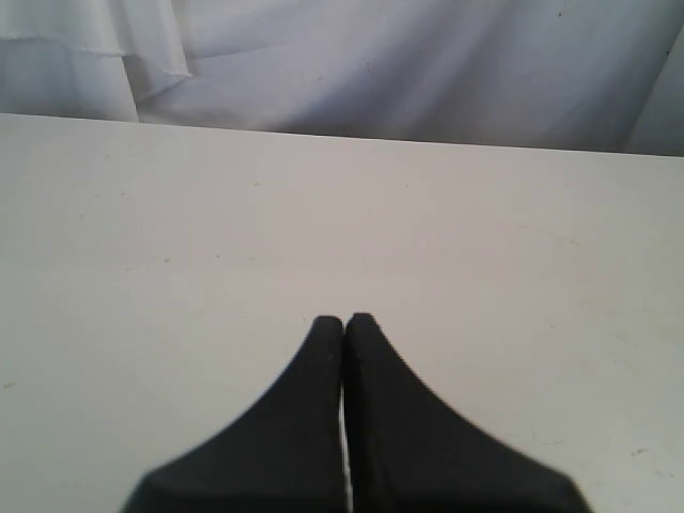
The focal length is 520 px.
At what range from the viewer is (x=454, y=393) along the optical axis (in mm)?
339

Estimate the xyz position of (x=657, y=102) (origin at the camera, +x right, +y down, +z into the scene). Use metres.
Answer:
(0.484, -0.199, 0.810)

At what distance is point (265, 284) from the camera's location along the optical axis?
1.382 feet

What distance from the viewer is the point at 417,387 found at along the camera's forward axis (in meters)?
0.085

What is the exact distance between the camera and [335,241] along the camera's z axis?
47.7cm

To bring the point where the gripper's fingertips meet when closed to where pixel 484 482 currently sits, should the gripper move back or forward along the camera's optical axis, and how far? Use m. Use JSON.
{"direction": "back", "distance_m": 0.064}

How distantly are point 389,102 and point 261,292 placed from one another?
498 mm

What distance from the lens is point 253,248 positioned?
1.516ft

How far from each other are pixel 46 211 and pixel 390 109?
0.514 meters

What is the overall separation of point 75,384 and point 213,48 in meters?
0.581

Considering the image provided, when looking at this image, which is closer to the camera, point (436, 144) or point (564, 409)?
point (564, 409)

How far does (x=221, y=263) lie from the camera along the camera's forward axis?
0.441 m

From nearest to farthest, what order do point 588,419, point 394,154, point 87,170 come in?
point 588,419 → point 87,170 → point 394,154

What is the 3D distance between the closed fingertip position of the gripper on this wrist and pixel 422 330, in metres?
0.275

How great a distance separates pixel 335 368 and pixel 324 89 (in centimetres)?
75.4

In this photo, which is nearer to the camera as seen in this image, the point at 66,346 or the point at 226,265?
the point at 66,346

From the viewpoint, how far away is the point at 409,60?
2.578 feet

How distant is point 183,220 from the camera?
0.493 m

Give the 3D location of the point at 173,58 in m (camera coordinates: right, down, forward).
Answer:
(-0.244, -0.256, 0.776)

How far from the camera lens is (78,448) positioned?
29.6 cm

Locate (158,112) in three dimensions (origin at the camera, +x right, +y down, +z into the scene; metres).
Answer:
(-0.289, -0.191, 0.843)

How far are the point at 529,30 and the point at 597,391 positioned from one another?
0.589m

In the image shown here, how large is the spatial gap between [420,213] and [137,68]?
0.524m

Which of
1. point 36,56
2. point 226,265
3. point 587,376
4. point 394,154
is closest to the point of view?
point 587,376

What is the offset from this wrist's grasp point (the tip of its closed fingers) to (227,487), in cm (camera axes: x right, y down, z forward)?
(-1.3, -0.6, -6.7)

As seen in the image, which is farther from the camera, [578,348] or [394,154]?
[394,154]

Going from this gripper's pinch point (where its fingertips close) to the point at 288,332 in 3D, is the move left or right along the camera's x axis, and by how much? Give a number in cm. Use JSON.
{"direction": "left", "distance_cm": 3.9}
